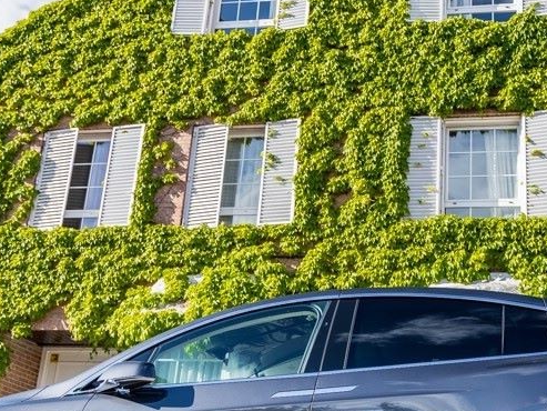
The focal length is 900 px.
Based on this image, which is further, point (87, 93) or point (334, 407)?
point (87, 93)

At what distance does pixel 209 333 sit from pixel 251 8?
1055cm

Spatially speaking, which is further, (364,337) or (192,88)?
(192,88)

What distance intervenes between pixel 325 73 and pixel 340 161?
1485mm

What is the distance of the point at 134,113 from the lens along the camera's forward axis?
14.3 m

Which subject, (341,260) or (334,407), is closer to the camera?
(334,407)

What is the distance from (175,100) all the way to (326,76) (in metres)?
2.41

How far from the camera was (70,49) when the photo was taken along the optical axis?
1511cm

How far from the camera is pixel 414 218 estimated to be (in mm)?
12447

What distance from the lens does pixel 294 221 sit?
12.8m

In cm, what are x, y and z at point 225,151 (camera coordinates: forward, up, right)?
(1378, 81, -71)

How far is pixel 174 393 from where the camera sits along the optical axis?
494cm

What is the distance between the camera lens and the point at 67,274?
1339 cm

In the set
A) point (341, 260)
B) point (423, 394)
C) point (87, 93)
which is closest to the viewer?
point (423, 394)

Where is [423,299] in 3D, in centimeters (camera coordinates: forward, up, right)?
(500, -53, 84)

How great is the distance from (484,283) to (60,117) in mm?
7289

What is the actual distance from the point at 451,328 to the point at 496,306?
0.95 feet

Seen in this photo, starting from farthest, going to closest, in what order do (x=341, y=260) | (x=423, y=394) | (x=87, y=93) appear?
1. (x=87, y=93)
2. (x=341, y=260)
3. (x=423, y=394)

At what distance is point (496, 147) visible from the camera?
1283cm

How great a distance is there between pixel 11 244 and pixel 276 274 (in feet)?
13.8

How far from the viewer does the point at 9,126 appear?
14900 millimetres

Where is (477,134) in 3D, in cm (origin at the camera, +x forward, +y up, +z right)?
(1303, 104, 301)

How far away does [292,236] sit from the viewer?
12682mm
